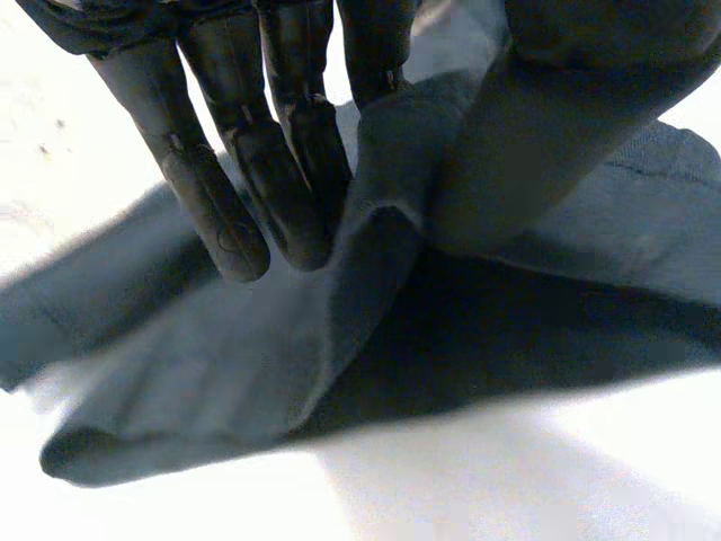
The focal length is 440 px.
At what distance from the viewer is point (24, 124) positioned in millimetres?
535

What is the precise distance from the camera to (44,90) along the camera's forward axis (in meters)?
0.546

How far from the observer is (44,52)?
54.3 cm

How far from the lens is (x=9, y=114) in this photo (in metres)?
0.525

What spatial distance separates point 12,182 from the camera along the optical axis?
53.1 cm

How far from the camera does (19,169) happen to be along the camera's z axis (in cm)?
53.4

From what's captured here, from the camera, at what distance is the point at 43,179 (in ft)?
1.806
